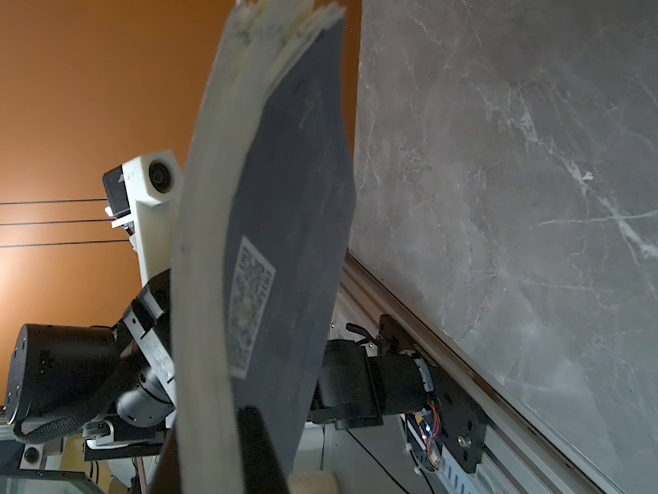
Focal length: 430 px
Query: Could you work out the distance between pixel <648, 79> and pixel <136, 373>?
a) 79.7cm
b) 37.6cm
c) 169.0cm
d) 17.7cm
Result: b)
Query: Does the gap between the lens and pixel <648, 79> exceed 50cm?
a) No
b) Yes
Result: a)
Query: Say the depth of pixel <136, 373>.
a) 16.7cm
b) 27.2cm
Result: b)
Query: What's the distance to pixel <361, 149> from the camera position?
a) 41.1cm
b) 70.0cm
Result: b)
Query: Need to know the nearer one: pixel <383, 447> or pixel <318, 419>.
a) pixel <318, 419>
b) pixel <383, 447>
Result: a)
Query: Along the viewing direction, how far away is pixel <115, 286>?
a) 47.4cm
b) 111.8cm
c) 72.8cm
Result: c)
